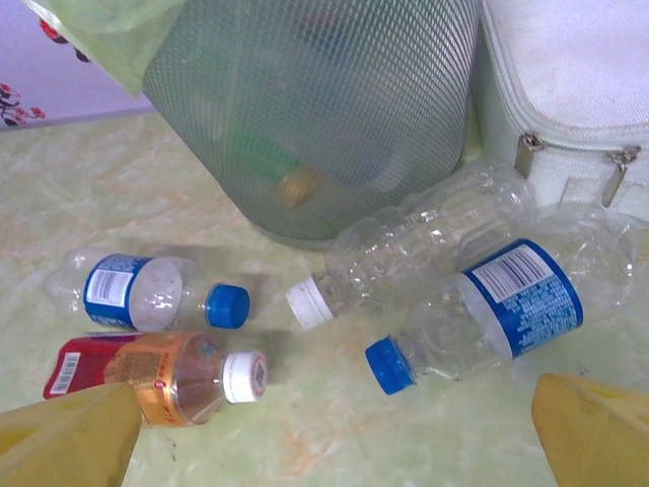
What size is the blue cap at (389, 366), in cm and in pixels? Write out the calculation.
Actual size ≈ 2.9 cm
Opposite edges: (377, 341), (401, 389)
Size in the image = sqrt((401 - 377)^2 + (389 - 341)^2) = 54 px
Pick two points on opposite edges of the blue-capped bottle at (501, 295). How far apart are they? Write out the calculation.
Actual size ≈ 5.1 cm
Opposite edges: (481, 262), (533, 348)
Size in the image = sqrt((533 - 481)^2 + (348 - 262)^2) = 100 px
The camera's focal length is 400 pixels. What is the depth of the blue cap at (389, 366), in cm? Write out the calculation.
Depth = focal length * actual size / size in the image = 400 * 2.9 / 54 = 21.5 cm
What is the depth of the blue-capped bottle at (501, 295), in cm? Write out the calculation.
Depth = focal length * actual size / size in the image = 400 * 5.1 / 100 = 20.4 cm
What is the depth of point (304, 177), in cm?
24.1
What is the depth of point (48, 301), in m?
0.363
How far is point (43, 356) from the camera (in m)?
0.328
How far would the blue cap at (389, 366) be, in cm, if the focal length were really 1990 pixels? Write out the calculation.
Depth = focal length * actual size / size in the image = 1990 * 2.9 / 54 = 106.9 cm
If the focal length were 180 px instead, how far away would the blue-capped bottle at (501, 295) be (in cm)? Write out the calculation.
Depth = focal length * actual size / size in the image = 180 * 5.1 / 100 = 9.2 cm
